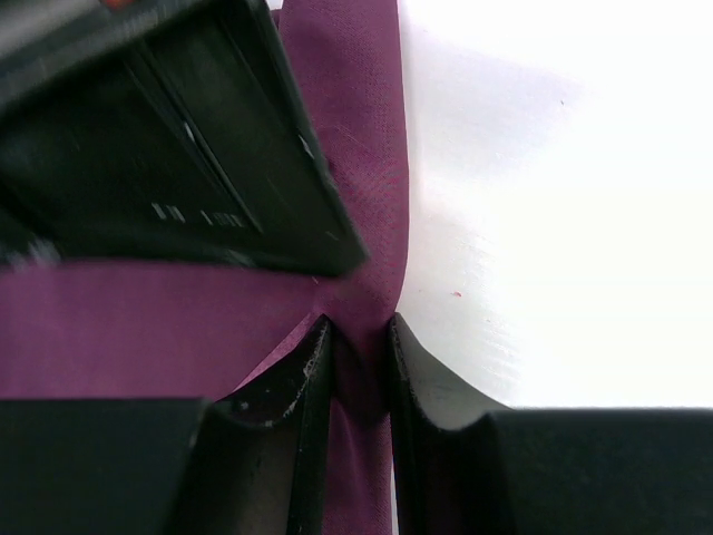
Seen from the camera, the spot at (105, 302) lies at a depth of 18.3 cm.
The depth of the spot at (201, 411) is 4.0 cm.
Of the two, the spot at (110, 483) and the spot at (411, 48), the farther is the spot at (411, 48).
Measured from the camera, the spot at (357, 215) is 14.6 cm away.
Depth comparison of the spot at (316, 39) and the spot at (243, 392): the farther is the spot at (316, 39).
